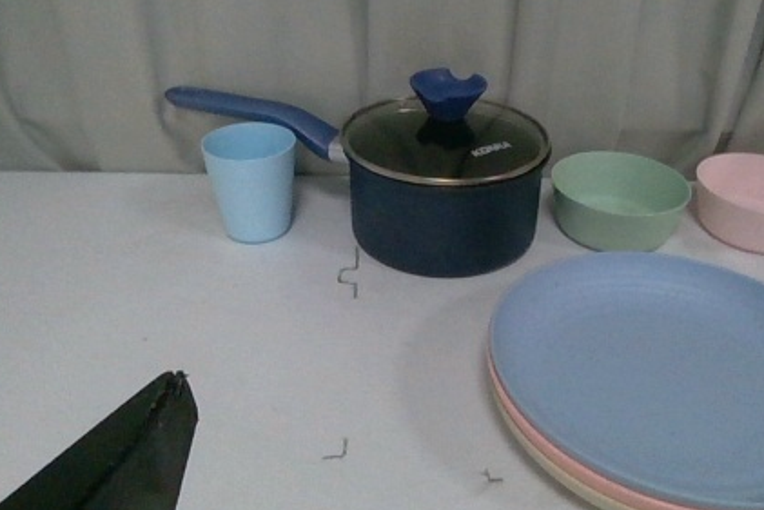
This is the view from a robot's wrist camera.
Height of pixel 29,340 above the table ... 0.0 cm.
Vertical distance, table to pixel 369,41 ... 14.8 cm.
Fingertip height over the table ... 25.5 cm.
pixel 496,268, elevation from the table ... 0.0 cm.
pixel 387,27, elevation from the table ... 16.1 cm.
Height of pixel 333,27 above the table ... 15.9 cm.
